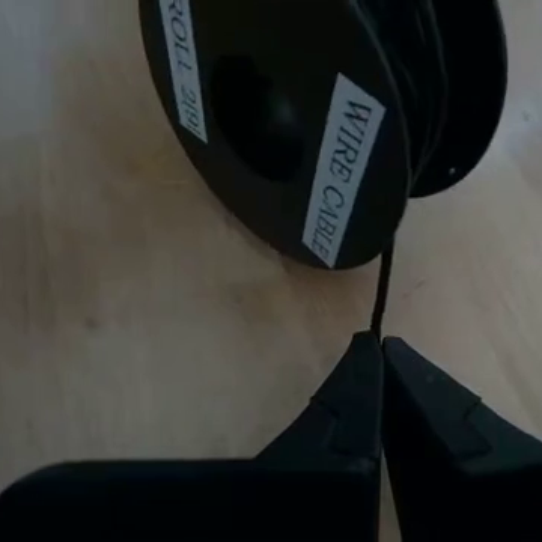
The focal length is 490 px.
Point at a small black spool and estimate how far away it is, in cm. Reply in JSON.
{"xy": [333, 97], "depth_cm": 8.1}
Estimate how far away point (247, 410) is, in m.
0.10
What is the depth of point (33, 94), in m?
0.13
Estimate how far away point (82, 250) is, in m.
0.11
